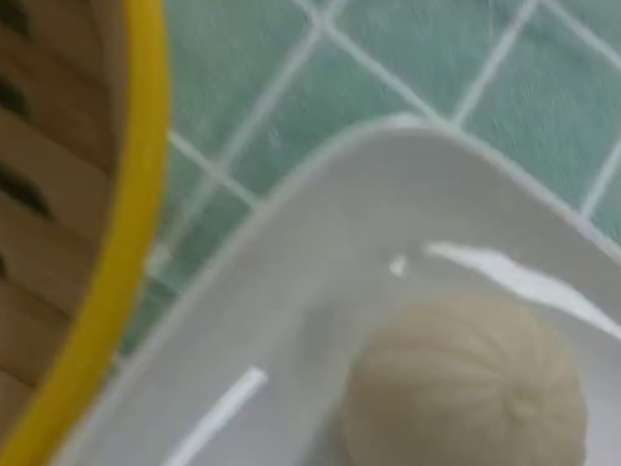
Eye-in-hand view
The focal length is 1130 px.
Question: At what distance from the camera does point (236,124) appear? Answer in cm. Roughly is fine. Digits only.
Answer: 26

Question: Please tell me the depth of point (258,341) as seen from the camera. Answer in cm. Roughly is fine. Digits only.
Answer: 23

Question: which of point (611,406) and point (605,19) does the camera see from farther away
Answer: point (605,19)

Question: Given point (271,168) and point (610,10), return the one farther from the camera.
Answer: point (610,10)

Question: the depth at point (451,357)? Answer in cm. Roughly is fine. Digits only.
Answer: 23

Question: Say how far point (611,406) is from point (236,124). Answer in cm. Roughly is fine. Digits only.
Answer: 11

